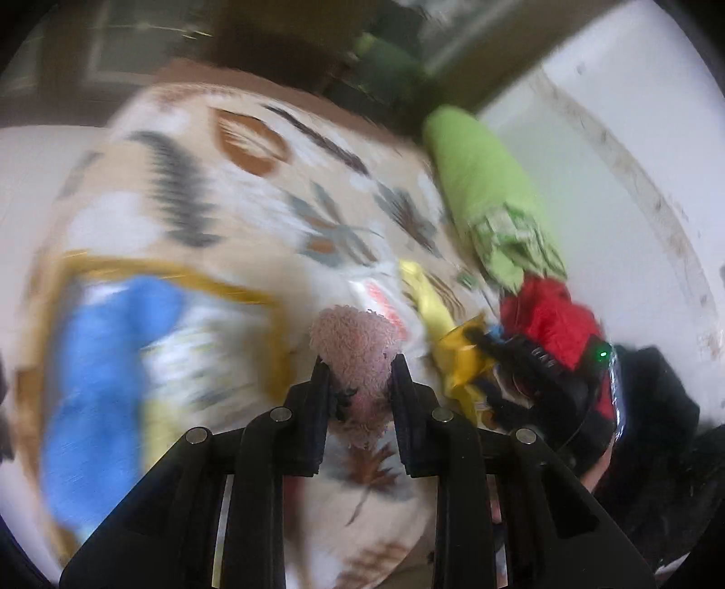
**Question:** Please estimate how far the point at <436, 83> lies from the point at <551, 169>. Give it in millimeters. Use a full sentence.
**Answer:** A straight line from the point at <436, 83> to the point at <551, 169> would be 493 mm long.

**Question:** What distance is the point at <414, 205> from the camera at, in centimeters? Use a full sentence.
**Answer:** The distance from the camera to the point at <414, 205> is 49.8 cm.

